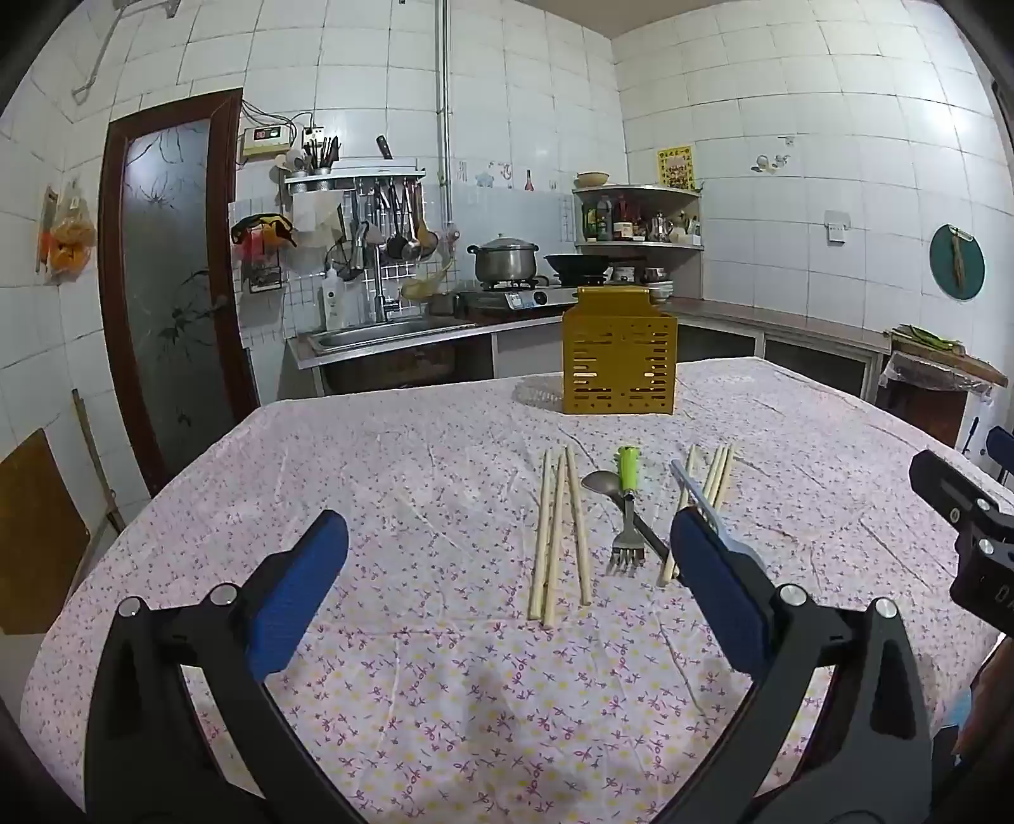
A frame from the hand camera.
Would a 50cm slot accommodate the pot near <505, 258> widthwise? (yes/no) Yes.
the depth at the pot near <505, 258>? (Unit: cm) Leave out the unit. 143.2
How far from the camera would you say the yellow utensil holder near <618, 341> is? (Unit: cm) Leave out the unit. 48.4
